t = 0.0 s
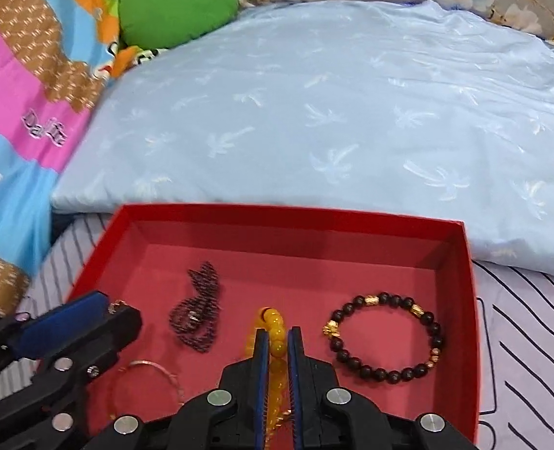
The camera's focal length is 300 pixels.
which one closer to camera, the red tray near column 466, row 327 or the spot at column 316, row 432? The spot at column 316, row 432
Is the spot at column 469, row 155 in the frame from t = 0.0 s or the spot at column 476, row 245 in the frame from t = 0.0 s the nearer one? The spot at column 476, row 245 in the frame from t = 0.0 s
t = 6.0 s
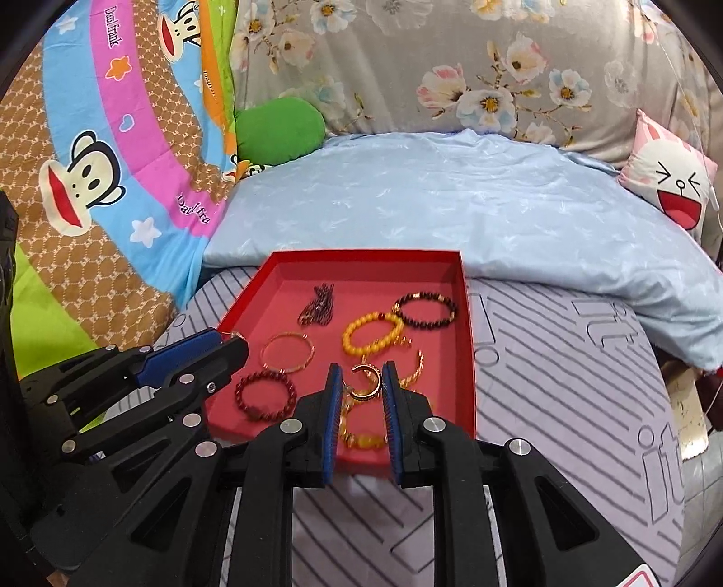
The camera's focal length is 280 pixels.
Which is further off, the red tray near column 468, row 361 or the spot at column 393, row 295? The spot at column 393, row 295
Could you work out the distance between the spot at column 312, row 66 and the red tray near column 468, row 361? 109.2 cm
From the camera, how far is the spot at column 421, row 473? 6.5 cm
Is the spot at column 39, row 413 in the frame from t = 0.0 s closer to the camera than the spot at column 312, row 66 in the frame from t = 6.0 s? Yes
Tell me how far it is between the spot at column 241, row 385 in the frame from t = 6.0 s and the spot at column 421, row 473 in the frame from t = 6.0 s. 23.8 cm
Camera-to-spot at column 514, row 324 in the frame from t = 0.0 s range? 14.3 cm
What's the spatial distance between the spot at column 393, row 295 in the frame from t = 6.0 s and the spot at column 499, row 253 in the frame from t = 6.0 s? 14.6 cm
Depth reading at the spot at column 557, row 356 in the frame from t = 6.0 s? 23.2 cm
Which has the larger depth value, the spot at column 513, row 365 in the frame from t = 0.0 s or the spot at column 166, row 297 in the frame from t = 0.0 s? The spot at column 166, row 297 in the frame from t = 0.0 s
